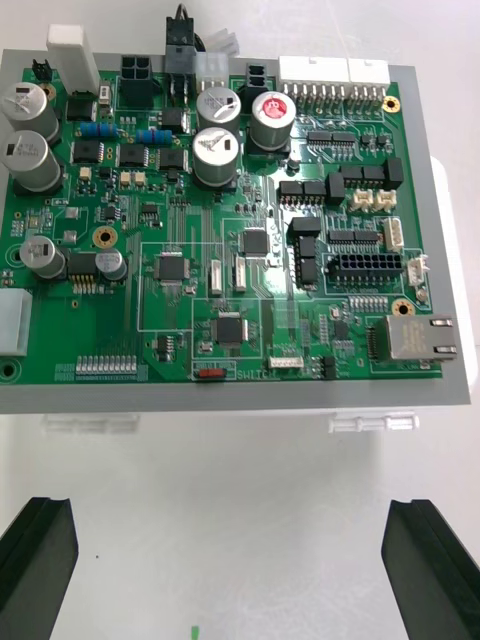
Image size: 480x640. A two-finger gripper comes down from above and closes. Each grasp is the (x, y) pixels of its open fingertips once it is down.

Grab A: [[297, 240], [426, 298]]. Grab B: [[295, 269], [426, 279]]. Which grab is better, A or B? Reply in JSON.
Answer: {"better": "B", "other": "blocked"}

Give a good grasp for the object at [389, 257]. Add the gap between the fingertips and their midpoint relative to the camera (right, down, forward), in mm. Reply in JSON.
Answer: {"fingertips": [[299, 270], [421, 268]], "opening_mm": 51, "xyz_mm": [51, -21, 156]}

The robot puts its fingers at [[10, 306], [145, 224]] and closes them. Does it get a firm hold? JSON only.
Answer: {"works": false, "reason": "blocked"}

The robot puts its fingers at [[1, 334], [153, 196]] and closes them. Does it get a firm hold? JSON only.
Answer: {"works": false, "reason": "blocked"}

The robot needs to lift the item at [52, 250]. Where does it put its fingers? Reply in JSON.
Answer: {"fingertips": [[70, 312], [72, 216]]}

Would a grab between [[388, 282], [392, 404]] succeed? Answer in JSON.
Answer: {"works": true}

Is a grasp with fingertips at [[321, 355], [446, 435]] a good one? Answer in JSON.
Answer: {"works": false, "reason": "slips"}

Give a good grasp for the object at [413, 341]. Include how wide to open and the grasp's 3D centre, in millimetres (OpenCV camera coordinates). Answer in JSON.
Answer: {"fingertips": [[400, 292], [412, 394]], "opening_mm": 40, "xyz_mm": [66, 8, 150]}

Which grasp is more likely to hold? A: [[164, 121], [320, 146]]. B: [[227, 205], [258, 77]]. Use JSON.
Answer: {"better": "A", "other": "blocked"}

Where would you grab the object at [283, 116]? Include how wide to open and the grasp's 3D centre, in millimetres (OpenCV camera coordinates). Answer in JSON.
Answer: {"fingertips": [[168, 133], [313, 157]], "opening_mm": 62, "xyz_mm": [3, -73, 163]}

